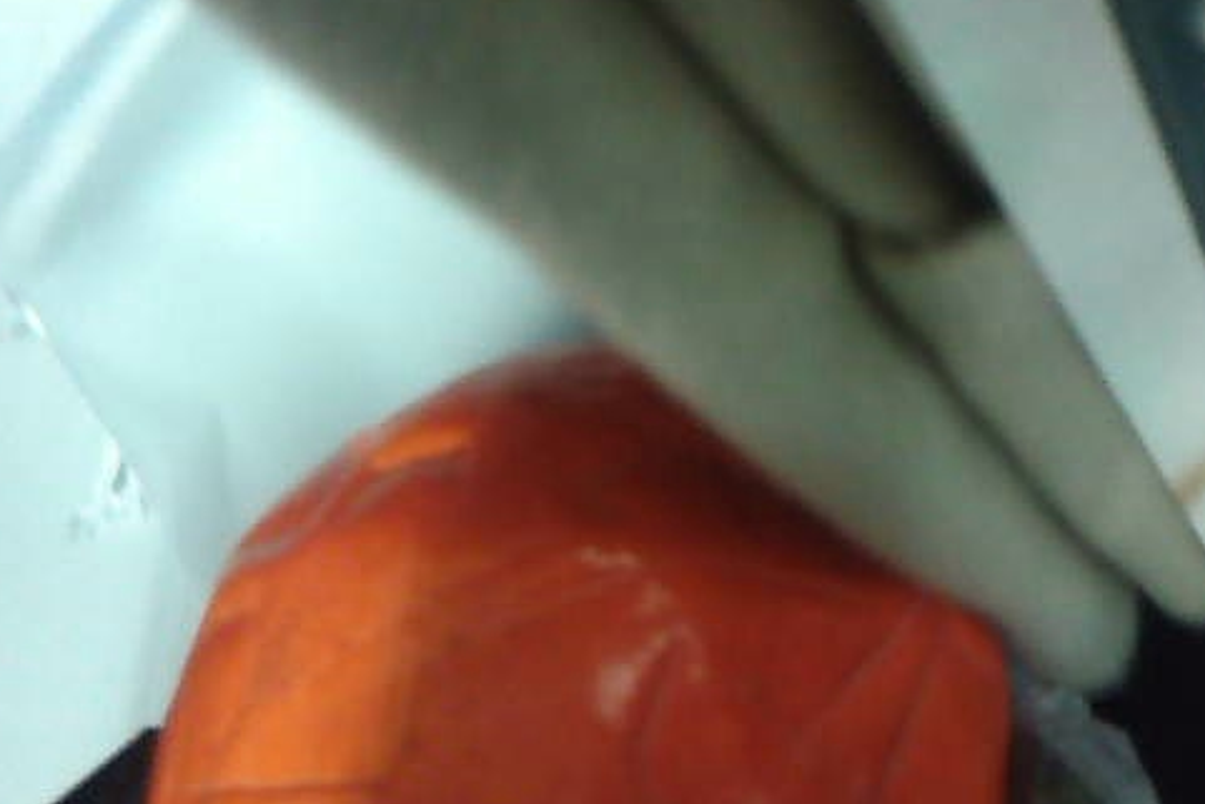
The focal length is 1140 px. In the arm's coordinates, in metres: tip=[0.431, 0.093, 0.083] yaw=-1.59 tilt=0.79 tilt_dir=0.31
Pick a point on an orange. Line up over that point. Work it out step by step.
Orange: at (584, 682)
Going straight down, the gripper lands at: (589, 742)
Gap right in the image: about 0.009 m
Gap up in the image: about 0.008 m
Image right, in the arm's axes = (cos(yaw), sin(yaw)) = (cos(-1.59), sin(-1.59)) = (-0.019, -1.000)
Image up, in the arm's axes = (-sin(yaw), cos(yaw)) = (1.000, -0.019)
Move = gap right * image right + gap up * image up = 0.009 * (-0.019, -1.000) + 0.008 * (1.000, -0.019) = (0.008, -0.009) m
New position = tip + move = (0.431, 0.093) + (0.008, -0.009) = (0.439, 0.084) m
Distance to move = sqrt(0.008^2 + (-0.009)^2) = 0.012 m
Lined up before moving (within 0.02 m)? 0.012 < 0.02, so yes
